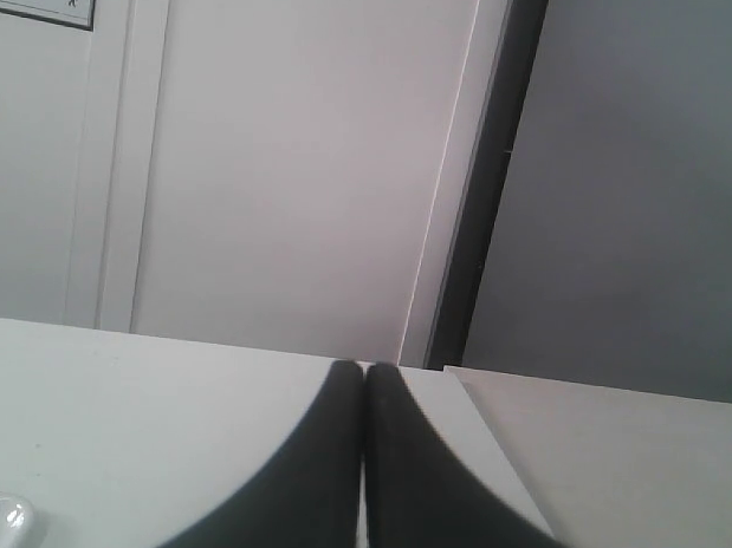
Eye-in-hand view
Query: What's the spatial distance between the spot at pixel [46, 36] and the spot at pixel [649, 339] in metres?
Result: 1.11
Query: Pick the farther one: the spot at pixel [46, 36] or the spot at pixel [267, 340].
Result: spot at pixel [267, 340]
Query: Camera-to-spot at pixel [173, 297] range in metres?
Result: 1.06
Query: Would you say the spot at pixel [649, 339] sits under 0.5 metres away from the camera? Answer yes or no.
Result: No
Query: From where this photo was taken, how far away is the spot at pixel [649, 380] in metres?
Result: 1.05
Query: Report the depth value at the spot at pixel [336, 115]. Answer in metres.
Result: 1.02
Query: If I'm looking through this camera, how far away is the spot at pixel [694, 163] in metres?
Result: 0.95
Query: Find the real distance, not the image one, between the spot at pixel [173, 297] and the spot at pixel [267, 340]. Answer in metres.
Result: 0.19
